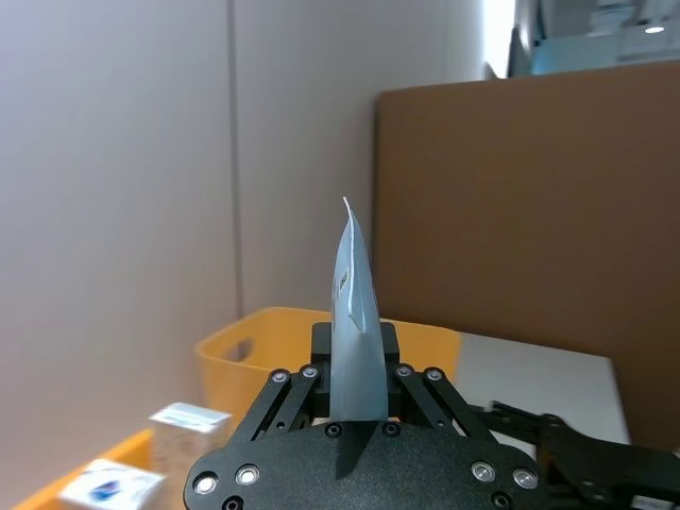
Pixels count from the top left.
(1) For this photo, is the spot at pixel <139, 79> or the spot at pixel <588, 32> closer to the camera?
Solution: The spot at pixel <139, 79>
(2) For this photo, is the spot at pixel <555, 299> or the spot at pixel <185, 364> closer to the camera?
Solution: The spot at pixel <185, 364>
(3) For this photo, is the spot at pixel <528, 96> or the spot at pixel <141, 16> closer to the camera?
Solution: The spot at pixel <141, 16>
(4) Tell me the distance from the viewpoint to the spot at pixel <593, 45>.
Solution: 264.8 cm
